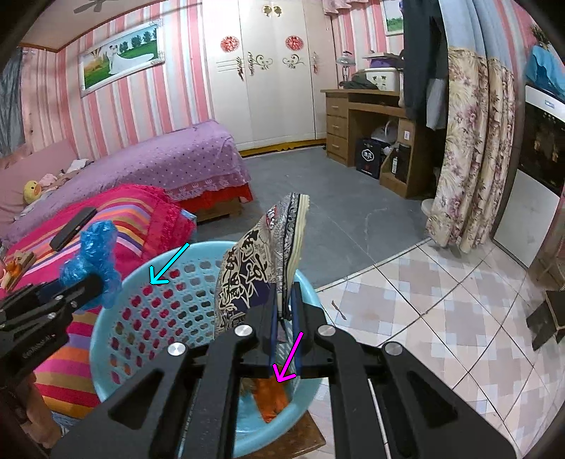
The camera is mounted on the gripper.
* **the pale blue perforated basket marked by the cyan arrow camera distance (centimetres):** 24.6
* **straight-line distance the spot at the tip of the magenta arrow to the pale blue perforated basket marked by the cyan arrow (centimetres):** 25.1
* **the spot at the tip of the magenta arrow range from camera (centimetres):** 30.0
